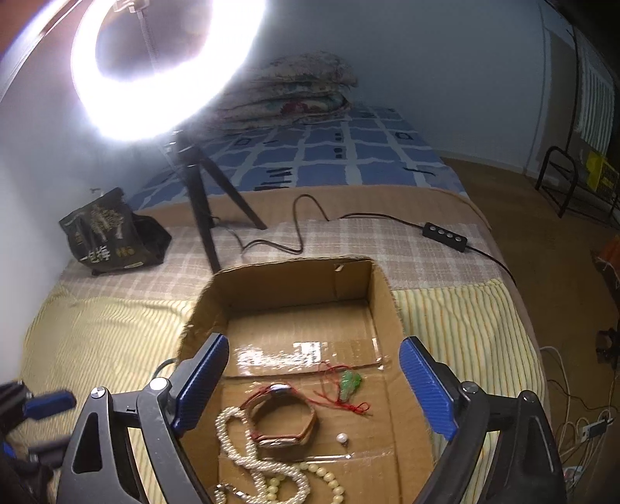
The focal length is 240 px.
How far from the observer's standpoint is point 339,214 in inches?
14.55

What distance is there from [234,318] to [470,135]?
174.6 cm

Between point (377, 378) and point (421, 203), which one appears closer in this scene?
point (377, 378)

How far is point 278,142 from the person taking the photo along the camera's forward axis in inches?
28.47

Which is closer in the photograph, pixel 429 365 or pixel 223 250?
pixel 429 365

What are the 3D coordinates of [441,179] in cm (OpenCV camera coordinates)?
(30.0, -20.8, 46.4)

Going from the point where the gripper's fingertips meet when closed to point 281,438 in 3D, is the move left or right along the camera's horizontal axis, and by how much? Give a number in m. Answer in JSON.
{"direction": "left", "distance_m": 0.024}

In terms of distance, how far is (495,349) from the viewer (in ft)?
0.607

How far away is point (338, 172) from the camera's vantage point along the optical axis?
0.510 metres

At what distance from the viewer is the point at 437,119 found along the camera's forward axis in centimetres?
113.4

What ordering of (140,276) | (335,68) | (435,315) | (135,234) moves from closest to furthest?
(435,315), (135,234), (140,276), (335,68)

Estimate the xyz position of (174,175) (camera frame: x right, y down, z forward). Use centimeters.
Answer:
(-47.1, -32.3, 67.8)

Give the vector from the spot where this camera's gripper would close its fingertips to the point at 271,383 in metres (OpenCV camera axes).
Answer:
(-0.038, 0.069, 0.072)

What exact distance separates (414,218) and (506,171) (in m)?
1.658

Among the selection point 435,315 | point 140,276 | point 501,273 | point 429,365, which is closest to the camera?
point 429,365

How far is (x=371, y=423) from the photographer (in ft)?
0.552

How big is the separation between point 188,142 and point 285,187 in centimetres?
26.5

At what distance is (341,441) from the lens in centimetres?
15.7

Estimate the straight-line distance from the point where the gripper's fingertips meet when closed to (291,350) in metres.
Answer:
0.104

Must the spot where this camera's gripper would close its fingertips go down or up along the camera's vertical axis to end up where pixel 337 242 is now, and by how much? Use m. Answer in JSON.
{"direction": "up", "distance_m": 0.073}

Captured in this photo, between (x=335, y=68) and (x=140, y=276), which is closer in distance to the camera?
(x=140, y=276)

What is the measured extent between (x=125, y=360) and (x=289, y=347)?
0.746 ft

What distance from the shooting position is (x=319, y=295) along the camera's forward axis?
0.248 m

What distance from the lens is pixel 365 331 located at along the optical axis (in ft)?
0.742

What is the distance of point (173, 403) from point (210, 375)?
26 mm

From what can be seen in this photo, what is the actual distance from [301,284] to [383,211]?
0.211 m

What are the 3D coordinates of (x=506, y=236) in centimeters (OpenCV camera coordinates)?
(85.8, -14.4, 78.4)
